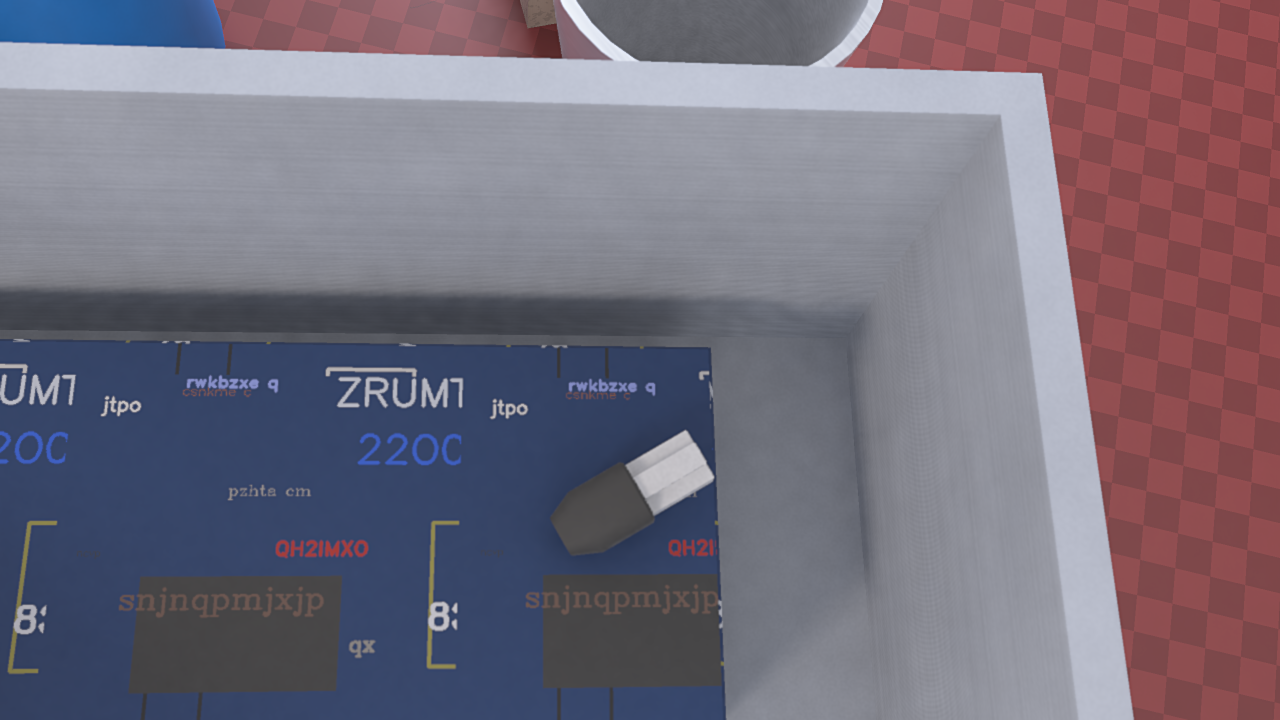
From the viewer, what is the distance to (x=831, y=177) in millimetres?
260

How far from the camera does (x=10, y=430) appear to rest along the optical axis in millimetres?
280

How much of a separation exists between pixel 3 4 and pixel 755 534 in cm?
20.4

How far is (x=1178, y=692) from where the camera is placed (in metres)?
0.328

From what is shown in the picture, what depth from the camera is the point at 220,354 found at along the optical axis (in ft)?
0.950

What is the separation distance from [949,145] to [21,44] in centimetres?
16.6

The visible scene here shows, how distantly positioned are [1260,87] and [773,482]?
0.641ft

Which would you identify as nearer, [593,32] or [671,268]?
[593,32]

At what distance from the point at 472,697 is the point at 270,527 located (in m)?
0.056

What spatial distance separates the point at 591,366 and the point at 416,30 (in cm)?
13.0

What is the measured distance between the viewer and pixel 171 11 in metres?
0.313

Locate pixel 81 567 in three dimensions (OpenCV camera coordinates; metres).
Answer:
(-0.115, 0.043, 0.272)

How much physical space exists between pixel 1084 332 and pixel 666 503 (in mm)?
147

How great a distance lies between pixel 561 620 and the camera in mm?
277

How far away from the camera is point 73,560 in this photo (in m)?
0.272

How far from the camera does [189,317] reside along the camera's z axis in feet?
1.060

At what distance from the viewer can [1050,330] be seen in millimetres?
225

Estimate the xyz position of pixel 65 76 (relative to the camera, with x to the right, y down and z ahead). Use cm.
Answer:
(-9.7, -4.8, 22.4)

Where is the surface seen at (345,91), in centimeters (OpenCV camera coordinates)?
(-5.1, -4.6, 22.8)

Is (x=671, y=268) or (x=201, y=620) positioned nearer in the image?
(x=201, y=620)
